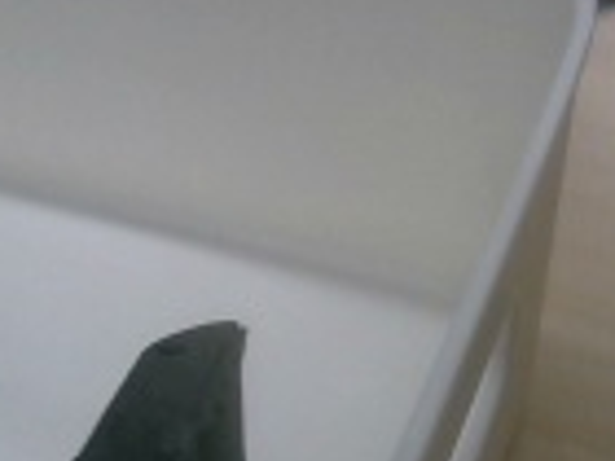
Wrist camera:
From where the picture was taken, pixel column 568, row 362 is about 209 millimeters away.
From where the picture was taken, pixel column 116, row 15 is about 224 millimeters away.
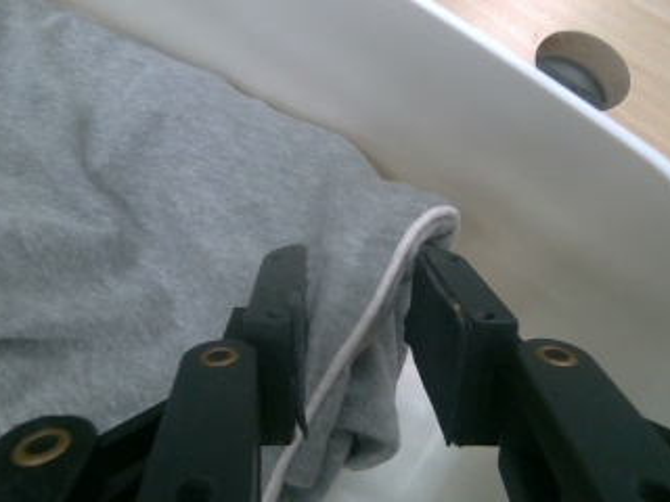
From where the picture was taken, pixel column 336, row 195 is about 129 millimeters away.
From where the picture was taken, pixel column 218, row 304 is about 130 millimeters away.
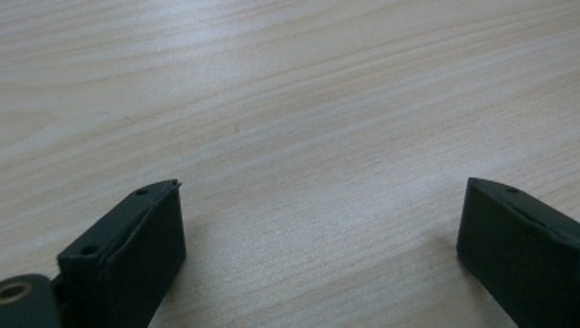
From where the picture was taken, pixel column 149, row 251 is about 71 millimeters away.
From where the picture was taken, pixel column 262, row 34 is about 149 millimeters away.
